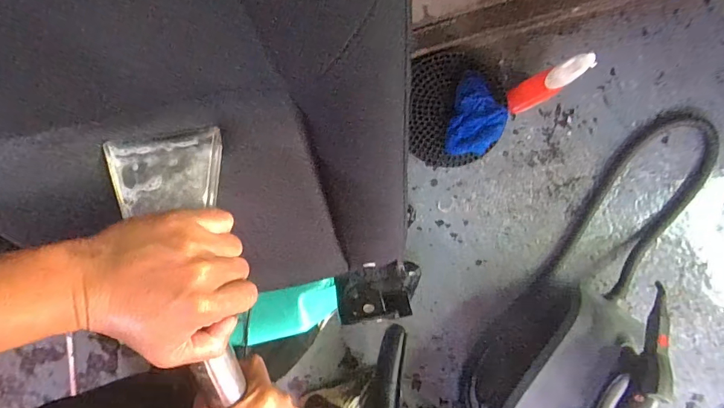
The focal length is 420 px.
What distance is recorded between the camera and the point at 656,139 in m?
0.973

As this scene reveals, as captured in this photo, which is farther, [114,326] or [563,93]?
[563,93]

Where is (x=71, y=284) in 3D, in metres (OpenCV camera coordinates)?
(-0.189, 0.052, 0.273)

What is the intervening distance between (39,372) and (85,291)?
1.336 m

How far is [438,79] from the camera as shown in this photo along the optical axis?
98.2 cm

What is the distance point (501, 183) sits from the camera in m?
1.032

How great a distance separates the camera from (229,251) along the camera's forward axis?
330 mm

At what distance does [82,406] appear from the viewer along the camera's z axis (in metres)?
0.487

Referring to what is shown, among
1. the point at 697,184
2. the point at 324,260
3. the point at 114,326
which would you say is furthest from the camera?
the point at 697,184

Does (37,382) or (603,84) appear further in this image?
(37,382)

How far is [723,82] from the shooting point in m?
0.936

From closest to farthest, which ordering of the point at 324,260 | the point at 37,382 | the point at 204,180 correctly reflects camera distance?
the point at 204,180, the point at 324,260, the point at 37,382

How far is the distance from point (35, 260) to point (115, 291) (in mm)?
51

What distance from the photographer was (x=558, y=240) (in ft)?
3.391

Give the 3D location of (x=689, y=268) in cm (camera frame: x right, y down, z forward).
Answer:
(76.0, 15.1, 97.4)

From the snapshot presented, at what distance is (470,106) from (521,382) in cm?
60.0

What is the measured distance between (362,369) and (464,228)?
0.456 metres

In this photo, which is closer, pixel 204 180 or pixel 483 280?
pixel 204 180

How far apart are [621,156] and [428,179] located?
0.451m

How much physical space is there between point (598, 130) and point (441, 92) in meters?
0.381

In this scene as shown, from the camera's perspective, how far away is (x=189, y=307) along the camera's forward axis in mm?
285

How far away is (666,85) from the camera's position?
0.964 metres

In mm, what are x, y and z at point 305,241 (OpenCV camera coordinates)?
(-92, 60, 681)
